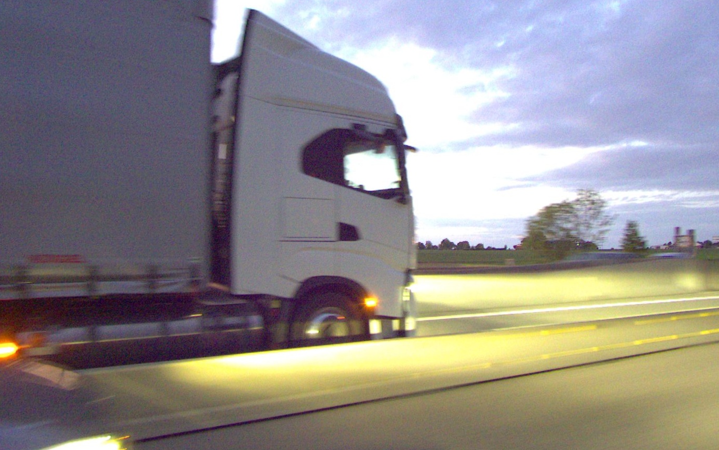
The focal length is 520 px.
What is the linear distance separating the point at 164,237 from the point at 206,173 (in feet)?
2.45

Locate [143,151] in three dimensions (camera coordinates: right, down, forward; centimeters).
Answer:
(-204, -66, 483)

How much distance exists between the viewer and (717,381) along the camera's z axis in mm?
5942

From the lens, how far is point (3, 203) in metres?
4.36

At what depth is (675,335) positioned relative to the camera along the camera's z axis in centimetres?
801

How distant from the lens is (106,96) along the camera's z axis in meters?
4.75

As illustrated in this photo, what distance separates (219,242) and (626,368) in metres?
5.21

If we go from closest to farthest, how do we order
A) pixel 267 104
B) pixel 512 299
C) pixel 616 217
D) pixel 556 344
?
pixel 267 104, pixel 556 344, pixel 512 299, pixel 616 217

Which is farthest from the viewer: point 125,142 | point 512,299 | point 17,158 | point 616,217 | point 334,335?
point 616,217

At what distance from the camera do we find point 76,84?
15.0 feet

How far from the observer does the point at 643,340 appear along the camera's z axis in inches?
295

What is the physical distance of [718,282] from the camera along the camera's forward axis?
19.4 metres

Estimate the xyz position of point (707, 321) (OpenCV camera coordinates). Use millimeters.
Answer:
(5722, 1527, 8610)

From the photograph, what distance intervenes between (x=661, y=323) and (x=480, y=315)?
3.73 m

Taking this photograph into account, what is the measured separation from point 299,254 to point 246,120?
150 cm

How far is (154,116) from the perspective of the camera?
4929 millimetres

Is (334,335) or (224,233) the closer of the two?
(224,233)

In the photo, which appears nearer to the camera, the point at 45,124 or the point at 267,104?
the point at 45,124

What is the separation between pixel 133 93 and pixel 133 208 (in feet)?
3.43

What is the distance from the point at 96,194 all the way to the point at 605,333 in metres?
6.39

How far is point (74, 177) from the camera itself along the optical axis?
14.9ft

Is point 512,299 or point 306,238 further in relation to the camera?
point 512,299

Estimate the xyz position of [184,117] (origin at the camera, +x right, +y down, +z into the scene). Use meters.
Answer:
(-1.72, -1.02, 5.07)
